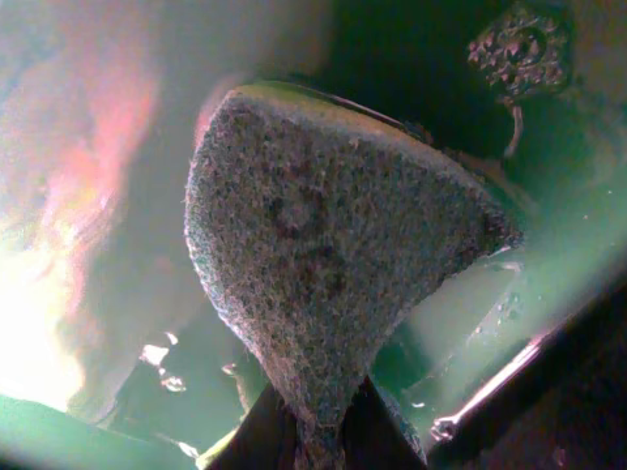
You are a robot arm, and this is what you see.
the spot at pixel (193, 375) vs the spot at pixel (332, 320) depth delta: 54 mm.
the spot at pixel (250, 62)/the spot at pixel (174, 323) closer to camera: The spot at pixel (250, 62).
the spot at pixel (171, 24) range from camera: 75 mm.
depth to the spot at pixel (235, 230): 75 mm.
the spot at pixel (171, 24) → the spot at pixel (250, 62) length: 15 mm.
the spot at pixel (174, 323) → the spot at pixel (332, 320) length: 60 mm.
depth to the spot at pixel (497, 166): 81 mm.
